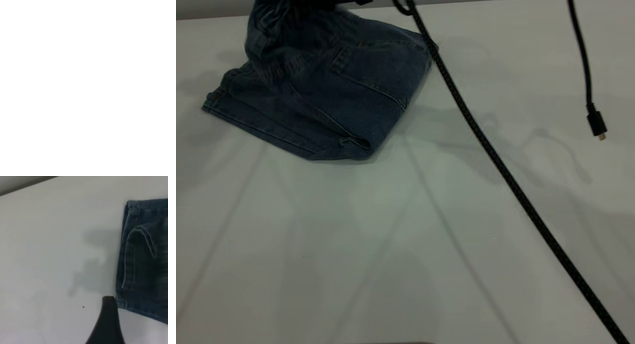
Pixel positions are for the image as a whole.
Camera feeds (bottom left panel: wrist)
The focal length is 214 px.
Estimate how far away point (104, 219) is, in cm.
37.3
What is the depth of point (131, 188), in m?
0.369
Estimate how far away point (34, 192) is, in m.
0.400
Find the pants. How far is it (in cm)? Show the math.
Pixel: (159, 263)
Edge pixels: (156, 199), (156, 320)
Apparent size = 320 - 199 = 121 px
Actual size ~ 20.1 cm
Depth = focal length * actual size / apparent size = 214 * 20.1 / 121 = 35.5 cm
